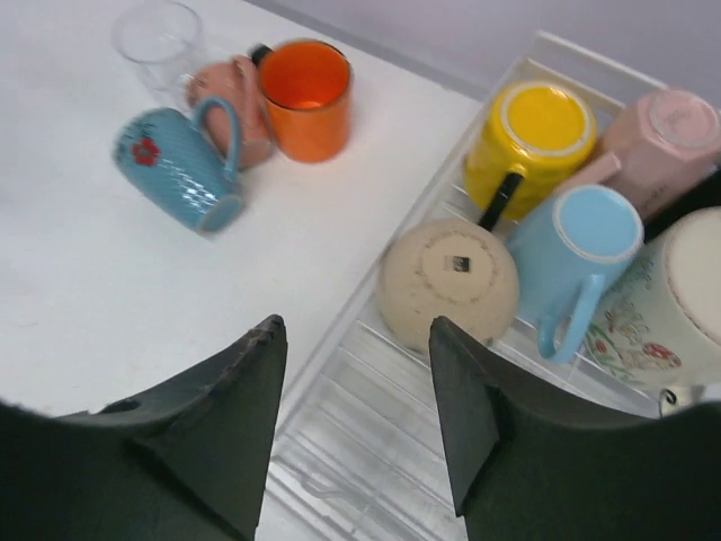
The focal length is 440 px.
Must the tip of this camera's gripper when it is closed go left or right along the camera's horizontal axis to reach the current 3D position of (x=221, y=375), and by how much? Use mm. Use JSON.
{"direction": "left", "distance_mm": 28}

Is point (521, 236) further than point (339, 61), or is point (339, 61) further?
point (339, 61)

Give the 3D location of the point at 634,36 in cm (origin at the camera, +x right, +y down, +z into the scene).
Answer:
(24.4, -21.2, 38.9)

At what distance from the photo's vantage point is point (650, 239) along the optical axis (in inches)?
13.13

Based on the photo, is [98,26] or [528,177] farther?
[98,26]

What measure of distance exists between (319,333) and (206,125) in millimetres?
226

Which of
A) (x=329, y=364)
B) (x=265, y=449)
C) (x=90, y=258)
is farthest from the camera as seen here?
(x=90, y=258)

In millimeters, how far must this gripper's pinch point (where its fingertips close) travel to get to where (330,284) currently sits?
271

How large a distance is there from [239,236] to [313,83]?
0.573 feet

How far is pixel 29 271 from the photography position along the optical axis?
0.423 m

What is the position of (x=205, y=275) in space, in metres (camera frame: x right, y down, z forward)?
(-0.151, 0.002, 0.422)

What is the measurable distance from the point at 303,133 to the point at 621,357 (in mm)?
328

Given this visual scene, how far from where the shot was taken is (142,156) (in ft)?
1.253

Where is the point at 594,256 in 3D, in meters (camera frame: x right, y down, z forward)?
(0.141, -0.010, 0.264)

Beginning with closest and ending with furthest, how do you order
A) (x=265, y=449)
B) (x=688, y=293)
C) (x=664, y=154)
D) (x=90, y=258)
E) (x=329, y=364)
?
1. (x=265, y=449)
2. (x=688, y=293)
3. (x=664, y=154)
4. (x=329, y=364)
5. (x=90, y=258)

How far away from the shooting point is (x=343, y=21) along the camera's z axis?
0.547 m

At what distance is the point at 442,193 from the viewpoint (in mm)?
454

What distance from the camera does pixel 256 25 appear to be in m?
0.544

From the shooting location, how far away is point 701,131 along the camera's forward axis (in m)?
0.292

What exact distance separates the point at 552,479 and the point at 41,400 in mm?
452

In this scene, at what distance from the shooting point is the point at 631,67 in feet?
1.351

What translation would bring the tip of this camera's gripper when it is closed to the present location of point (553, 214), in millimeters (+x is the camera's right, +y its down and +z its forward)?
(124, -55, 131)

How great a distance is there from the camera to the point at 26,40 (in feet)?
1.755

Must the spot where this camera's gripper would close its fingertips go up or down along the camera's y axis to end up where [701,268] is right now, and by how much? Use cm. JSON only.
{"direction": "up", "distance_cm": 2.0}

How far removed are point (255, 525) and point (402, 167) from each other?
1.329ft

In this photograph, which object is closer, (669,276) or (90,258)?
(669,276)

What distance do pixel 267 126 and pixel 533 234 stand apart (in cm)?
28.2
